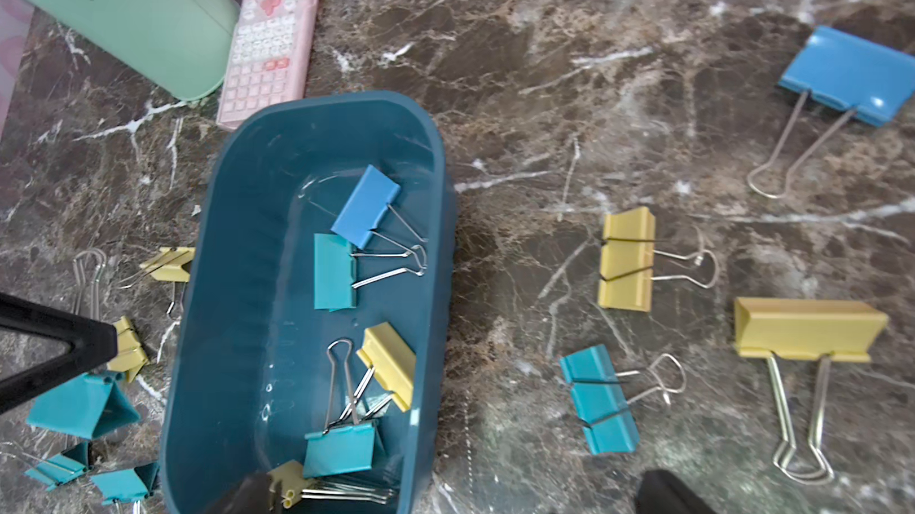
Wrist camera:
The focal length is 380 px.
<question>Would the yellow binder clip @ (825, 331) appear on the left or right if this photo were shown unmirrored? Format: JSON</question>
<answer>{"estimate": "right"}</answer>
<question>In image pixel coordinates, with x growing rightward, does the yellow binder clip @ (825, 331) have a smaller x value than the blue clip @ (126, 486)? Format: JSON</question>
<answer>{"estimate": "no"}</answer>
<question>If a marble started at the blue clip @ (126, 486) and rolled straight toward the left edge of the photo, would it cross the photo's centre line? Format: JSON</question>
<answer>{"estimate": "no"}</answer>
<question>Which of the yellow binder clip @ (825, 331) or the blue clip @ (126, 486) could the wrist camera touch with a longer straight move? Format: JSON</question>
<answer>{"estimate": "the blue clip"}</answer>
